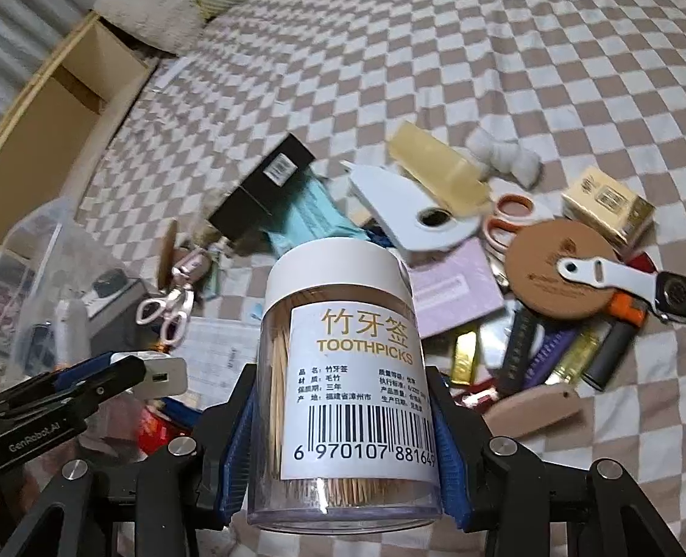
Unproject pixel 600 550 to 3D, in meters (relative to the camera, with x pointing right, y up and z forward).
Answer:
(0.049, -0.052, 0.044)

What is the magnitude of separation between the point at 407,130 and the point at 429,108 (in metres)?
0.10

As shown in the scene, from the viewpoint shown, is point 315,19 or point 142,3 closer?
point 315,19

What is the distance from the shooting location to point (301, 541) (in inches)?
10.31

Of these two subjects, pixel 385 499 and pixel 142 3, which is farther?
pixel 142 3

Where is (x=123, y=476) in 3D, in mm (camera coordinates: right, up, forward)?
(-51, -47, 68)

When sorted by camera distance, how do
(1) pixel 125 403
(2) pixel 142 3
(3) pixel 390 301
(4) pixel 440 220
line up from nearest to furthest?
(3) pixel 390 301 → (4) pixel 440 220 → (1) pixel 125 403 → (2) pixel 142 3

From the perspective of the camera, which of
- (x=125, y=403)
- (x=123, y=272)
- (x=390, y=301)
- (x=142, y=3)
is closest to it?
(x=390, y=301)

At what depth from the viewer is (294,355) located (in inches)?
3.71

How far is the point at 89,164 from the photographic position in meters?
0.79

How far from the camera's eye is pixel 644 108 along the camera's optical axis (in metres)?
0.28

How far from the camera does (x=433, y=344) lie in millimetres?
298

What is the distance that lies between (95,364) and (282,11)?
870 millimetres

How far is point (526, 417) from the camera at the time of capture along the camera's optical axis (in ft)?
0.72

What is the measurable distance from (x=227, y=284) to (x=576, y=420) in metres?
0.39

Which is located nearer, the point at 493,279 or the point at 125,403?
the point at 493,279

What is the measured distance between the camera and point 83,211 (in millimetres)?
707

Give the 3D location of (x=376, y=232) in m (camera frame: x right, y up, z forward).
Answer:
(0.033, 0.045, 0.366)

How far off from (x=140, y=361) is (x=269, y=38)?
0.75 meters

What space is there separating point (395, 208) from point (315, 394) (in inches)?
10.58

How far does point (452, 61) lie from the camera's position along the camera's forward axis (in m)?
0.42

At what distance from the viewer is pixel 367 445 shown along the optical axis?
0.08 meters

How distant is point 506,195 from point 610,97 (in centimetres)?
19.4
